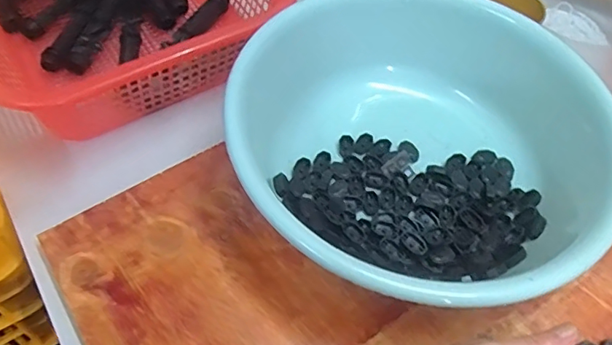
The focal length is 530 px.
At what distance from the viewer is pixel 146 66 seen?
1.451ft

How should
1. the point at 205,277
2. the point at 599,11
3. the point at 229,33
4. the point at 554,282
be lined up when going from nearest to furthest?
the point at 554,282
the point at 205,277
the point at 229,33
the point at 599,11

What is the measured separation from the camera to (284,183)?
45.9 cm

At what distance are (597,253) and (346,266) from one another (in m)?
0.164

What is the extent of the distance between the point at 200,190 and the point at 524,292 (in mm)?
272

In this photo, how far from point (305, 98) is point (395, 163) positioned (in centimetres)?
10.1

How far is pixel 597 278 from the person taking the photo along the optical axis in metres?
0.447

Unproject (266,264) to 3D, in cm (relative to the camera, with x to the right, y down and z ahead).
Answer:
(-3.3, 7.5, 43.5)

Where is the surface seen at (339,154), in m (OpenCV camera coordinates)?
(0.031, -0.017, 0.496)

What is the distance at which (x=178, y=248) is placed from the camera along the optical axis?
43.5 centimetres

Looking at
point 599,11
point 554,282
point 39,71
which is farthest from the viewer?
point 599,11

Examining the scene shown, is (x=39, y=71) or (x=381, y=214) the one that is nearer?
(x=381, y=214)

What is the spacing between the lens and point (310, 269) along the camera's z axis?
1.423 feet

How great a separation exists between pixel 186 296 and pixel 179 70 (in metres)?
0.210

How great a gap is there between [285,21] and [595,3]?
42.4cm

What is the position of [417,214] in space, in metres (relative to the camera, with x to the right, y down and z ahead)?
(0.095, 0.035, 0.456)

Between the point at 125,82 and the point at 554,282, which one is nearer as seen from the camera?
the point at 554,282

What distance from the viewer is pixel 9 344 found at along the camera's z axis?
1.981 feet

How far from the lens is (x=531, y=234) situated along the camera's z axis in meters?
0.434

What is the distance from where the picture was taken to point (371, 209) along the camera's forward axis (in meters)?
0.459

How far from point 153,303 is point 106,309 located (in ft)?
0.115

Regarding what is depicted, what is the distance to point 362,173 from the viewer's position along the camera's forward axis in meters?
0.475

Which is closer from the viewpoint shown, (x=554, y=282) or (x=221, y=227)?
(x=554, y=282)
